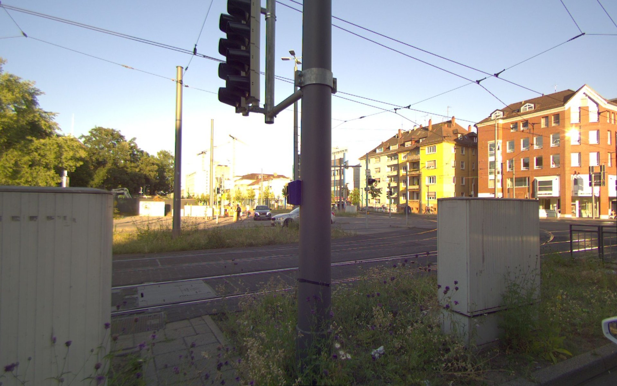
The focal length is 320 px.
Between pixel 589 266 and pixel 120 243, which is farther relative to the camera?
pixel 120 243

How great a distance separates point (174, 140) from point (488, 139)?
201 ft

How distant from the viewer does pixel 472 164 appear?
72052mm

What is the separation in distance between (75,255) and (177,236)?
2.72 m

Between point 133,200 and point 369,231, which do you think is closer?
point 369,231

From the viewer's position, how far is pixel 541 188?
51716 millimetres

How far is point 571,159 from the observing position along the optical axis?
184 feet

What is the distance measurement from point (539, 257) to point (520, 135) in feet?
189

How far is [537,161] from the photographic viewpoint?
61.2 metres

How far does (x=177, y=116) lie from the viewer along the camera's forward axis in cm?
1199

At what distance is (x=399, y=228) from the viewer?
1707cm

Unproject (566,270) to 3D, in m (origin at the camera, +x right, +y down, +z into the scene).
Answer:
(5.24, 1.48, 6.49)

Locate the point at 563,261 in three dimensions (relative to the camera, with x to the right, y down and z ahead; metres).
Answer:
(6.22, 1.56, 7.79)

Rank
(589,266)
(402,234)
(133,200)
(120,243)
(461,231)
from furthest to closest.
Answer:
(133,200), (402,234), (120,243), (589,266), (461,231)

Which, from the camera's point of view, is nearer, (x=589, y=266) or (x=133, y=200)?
(x=589, y=266)

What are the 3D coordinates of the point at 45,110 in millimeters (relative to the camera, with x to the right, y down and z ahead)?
(-42144, -12865, 50161)

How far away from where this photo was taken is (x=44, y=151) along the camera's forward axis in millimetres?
54665

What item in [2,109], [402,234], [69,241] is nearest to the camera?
[69,241]

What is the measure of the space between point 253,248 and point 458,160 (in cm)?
6984

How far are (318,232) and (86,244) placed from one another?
8.95 meters

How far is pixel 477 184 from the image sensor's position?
199 ft

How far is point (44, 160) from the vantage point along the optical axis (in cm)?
4750

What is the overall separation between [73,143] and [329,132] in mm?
56973
